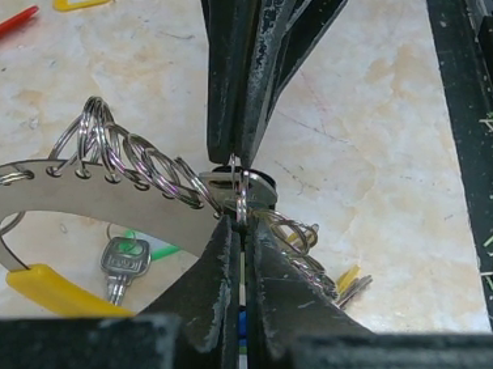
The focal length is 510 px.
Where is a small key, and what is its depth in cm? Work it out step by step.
Pixel: (126, 257)
Endpoints: (103, 271), (145, 271)
Size in the image = 145 − 103 = 42 px
Real size ≈ 2.2 cm
Distance from the camera = focal length × real size / size in the image = 510 × 2.2 / 42 = 26.7 cm
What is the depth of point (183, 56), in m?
0.364
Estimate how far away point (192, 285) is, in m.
0.095
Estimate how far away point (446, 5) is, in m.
0.425
